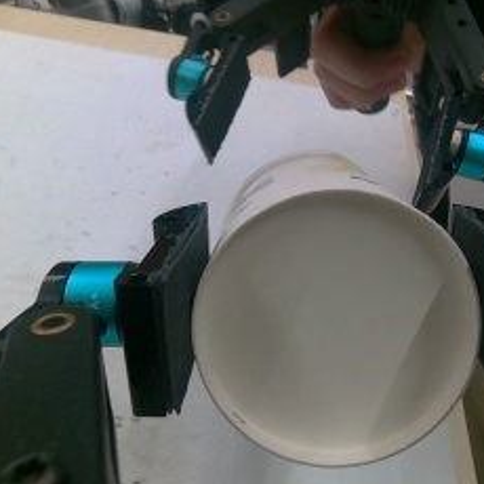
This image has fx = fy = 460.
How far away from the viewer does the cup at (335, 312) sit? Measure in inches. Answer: 3.5 in
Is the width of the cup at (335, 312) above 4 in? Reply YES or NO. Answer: NO
